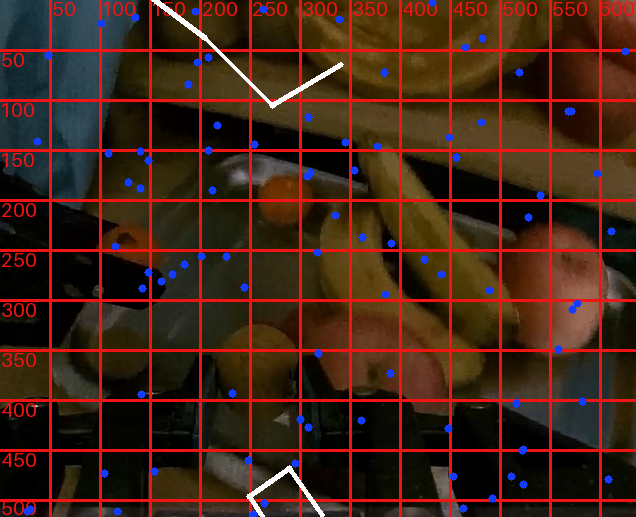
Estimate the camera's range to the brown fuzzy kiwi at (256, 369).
13.5 cm
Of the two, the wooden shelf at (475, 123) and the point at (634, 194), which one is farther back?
the wooden shelf at (475, 123)
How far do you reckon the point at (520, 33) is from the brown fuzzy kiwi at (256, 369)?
23.6 cm
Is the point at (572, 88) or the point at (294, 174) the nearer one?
the point at (572, 88)
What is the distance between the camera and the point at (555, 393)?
24.1 cm
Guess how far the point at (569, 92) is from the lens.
26.1 cm
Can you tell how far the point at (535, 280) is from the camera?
23.5 cm
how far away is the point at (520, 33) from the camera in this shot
25.9 cm
